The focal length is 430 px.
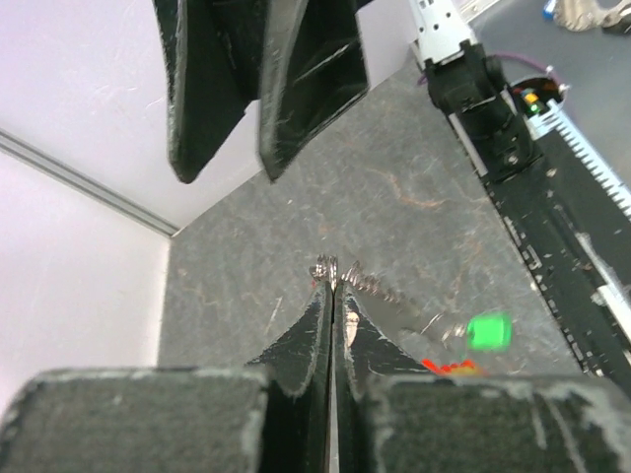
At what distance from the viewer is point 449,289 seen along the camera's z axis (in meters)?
0.533

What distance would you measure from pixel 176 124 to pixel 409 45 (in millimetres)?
758

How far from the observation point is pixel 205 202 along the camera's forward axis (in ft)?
3.495

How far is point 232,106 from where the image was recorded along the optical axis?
20.8cm

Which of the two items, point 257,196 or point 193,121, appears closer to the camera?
point 193,121

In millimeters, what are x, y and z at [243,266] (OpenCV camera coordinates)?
(-139, 58, 835)

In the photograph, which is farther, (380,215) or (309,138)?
(380,215)

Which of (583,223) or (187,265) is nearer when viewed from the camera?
(583,223)

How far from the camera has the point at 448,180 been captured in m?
0.612

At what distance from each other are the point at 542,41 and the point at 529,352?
46.6 cm

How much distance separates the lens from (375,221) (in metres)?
0.668

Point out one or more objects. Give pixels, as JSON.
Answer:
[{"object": "keyring", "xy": [327, 268]}]

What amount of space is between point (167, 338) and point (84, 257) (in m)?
0.237

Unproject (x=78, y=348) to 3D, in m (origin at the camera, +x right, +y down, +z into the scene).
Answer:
(-0.431, 0.204, 0.795)

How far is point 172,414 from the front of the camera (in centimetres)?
3.2

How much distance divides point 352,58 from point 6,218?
0.849m

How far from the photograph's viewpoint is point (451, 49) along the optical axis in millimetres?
490

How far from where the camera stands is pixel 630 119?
1.570ft
